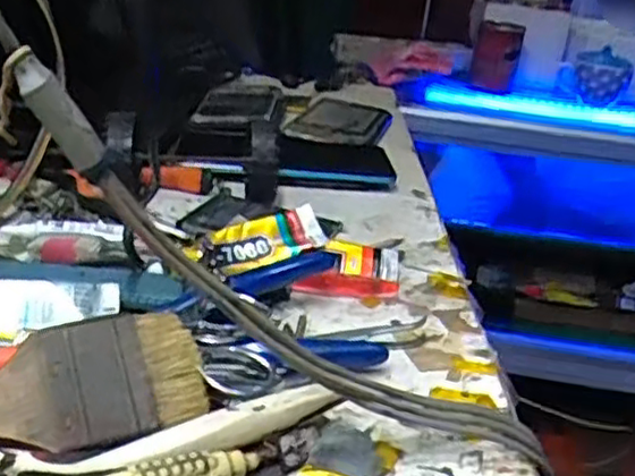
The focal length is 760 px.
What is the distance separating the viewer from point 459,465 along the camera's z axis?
26.8 cm

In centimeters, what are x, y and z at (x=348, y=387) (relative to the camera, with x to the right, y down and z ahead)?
(1.0, 5.0, 25.2)

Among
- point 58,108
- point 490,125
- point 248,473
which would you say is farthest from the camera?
point 490,125

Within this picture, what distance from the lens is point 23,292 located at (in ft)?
1.085

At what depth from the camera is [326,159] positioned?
63.1 centimetres

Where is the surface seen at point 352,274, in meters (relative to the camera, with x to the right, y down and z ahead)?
(0.018, 0.019, 0.390)

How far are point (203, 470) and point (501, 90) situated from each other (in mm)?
1054

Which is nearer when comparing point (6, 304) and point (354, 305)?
point (6, 304)

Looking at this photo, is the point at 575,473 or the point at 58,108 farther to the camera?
the point at 575,473

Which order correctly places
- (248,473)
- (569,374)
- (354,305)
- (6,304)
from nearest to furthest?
(248,473) < (6,304) < (354,305) < (569,374)

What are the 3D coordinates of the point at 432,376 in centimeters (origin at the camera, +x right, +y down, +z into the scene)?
(4.9, 5.9, 32.2)

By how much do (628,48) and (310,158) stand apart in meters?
0.726

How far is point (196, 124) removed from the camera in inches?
25.24

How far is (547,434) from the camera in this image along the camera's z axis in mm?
1180

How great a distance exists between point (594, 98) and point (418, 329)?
0.900m

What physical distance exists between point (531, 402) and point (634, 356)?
167mm

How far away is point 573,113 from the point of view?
120.5cm

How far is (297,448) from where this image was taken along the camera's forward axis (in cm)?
26.1

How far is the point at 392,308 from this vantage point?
0.380 m

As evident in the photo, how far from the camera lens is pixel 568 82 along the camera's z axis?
3.848ft

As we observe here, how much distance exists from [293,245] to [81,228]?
0.389 ft

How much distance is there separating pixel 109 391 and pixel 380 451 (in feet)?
0.318
